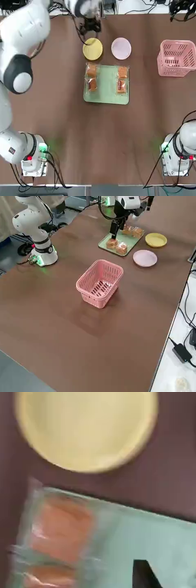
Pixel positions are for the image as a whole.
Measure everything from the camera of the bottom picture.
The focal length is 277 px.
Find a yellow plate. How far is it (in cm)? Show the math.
Location: (84, 399)
Endpoints: (14, 401), (157, 401)
Size in pixels = 157 - 14 = 143 px
True size: about 19.8 cm
Depth = focal length * true size / size in pixels = 277 * 19.8 / 143 = 38.4 cm
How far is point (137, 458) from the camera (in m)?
0.397
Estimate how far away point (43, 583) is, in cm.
41.7
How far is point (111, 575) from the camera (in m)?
0.427
